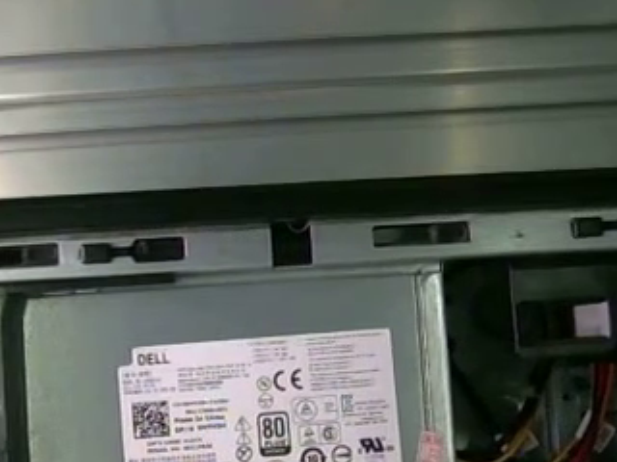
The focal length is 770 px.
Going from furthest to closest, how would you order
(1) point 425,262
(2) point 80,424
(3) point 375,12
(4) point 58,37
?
1. (3) point 375,12
2. (4) point 58,37
3. (1) point 425,262
4. (2) point 80,424

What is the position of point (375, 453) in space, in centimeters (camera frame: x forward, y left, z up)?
(21.3, -1.9, -6.3)

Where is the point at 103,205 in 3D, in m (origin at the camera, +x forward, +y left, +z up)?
(0.201, 0.055, 0.007)

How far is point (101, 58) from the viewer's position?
38.2 centimetres

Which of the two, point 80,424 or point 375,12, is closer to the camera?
point 80,424

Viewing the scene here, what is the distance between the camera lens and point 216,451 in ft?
0.675

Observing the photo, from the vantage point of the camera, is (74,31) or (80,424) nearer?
(80,424)

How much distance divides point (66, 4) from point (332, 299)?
0.812ft

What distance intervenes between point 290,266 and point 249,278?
0.040 ft

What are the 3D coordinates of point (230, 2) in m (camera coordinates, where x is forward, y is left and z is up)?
(0.398, 0.040, 0.114)

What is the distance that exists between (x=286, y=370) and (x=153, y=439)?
0.042 metres

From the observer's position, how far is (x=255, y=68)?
0.395 m

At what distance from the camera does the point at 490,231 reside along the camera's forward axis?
22.0 cm

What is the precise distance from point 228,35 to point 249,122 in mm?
45

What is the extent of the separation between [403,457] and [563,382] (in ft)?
0.570

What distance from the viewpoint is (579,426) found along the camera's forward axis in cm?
35.9

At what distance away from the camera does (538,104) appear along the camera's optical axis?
41.7 cm

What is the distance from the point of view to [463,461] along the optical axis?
348mm

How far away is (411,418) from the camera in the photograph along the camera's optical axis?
21.7 cm

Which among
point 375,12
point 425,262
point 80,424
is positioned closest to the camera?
point 80,424

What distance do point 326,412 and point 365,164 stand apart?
0.202 m

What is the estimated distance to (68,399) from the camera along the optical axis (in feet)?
0.659
